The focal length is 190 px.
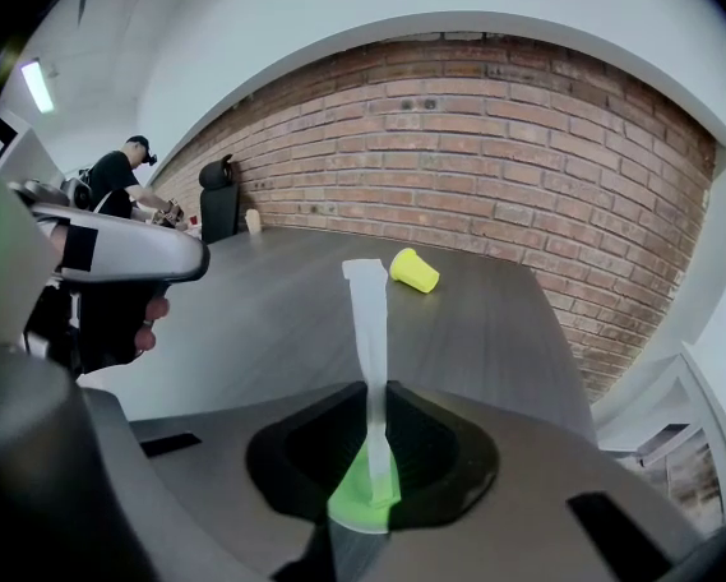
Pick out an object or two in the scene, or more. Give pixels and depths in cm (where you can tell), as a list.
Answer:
- straw [366, 331]
- yellow cup [412, 271]: 34.7 cm

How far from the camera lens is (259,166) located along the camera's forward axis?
78.7 cm

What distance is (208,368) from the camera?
0.22 metres

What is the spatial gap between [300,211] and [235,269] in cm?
43.1

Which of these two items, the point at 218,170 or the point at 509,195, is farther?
the point at 218,170

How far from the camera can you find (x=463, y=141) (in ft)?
1.32

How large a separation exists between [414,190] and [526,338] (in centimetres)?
49.6

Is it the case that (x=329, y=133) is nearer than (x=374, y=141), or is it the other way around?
(x=374, y=141)

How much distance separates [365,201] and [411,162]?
0.20 meters

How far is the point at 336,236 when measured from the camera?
2.233 feet

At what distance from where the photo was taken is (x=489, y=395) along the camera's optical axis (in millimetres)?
178

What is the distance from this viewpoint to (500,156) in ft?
1.23

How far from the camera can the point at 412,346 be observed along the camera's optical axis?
0.25 m

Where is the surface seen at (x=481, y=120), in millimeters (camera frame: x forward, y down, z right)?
(353, -451, 305)

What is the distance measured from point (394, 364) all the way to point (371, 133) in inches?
25.62

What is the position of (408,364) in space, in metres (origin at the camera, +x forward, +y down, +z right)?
(0.227, 0.091, 0.056)

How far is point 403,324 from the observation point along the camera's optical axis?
288mm

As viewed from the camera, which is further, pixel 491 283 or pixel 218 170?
pixel 218 170
